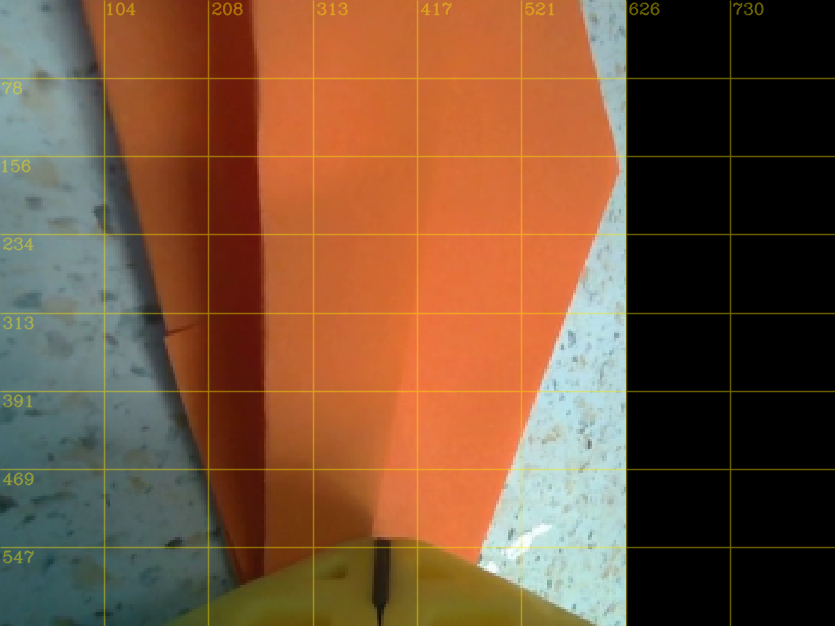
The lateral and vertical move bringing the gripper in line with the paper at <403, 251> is 0.1 inches right and 1.8 inches up.
